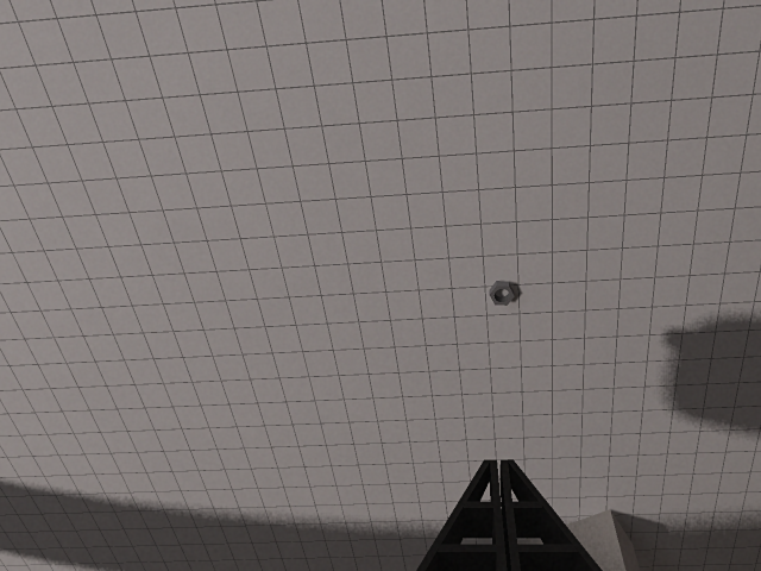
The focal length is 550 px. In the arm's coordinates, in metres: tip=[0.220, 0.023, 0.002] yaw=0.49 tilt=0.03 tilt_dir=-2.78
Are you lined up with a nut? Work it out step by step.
Nut: pixel (503, 299)
Spot straight below the gripper: (491, 298)
Error right in the image ≈ 0.006 m
Error up in the image ≈ -0.002 m
Image right, in the arm's axes = (cos(yaw), sin(yaw)) = (cos(0.49), sin(0.49)) = (0.882, 0.471)
Image up, in the arm's axes = (-sin(yaw), cos(yaw)) = (-0.471, 0.882)
Move = error right × image right + error up × image up = 0.006 × (0.882, 0.471) + (-0.002) × (-0.471, 0.882) = (0.006, 0.001) m
Target = tip + move = (0.220, 0.023) + (0.006, 0.001) = (0.226, 0.024) m
Distance to move = √(0.006² + 0.001²) = 0.006 m
Lined up (within 0.02 m)? 0.006 < 0.02, so yes
